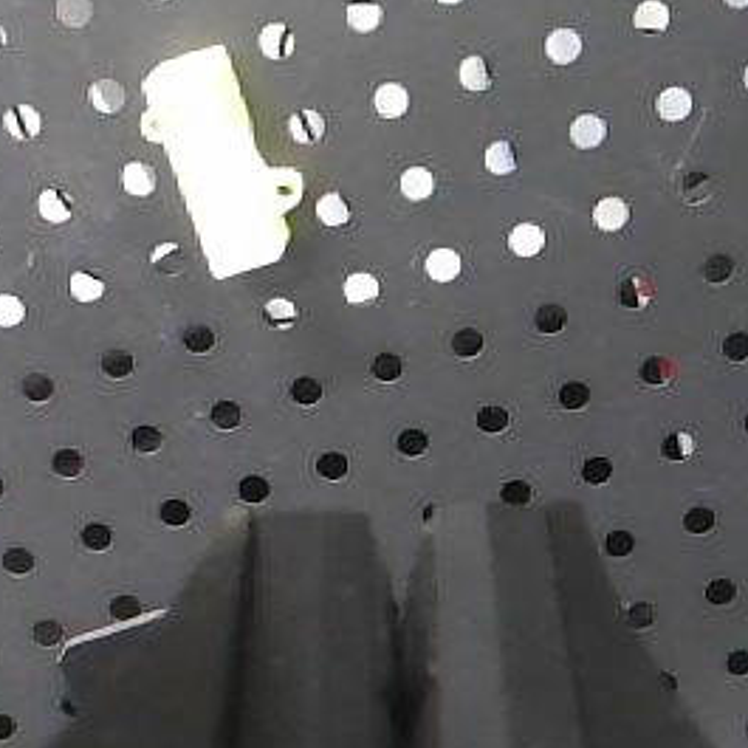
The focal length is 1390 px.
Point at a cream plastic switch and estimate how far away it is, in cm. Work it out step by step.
Location: (241, 196)
Edge pixels: (175, 56), (273, 260)
Size in the image = √((273 - 175)² + (260 - 56)²) = 226 px
True size ≈ 3.8 cm
Distance from the camera = focal length · true size / size in the image = 1390 · 3.8 / 226 = 23.4 cm
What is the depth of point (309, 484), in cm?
26.1
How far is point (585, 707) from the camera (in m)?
0.084
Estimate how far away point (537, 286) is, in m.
0.253
